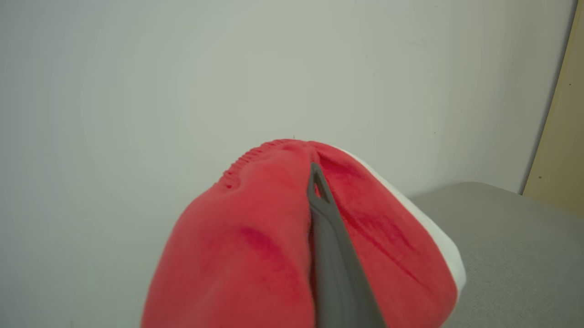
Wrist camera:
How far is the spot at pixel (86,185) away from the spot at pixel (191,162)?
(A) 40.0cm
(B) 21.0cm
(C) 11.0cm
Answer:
(B)
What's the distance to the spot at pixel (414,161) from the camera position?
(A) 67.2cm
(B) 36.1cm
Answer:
(A)
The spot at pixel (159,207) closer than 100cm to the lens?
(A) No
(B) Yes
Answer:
(B)
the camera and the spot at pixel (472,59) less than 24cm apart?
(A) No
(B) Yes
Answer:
(A)
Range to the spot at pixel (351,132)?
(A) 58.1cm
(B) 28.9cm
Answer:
(A)
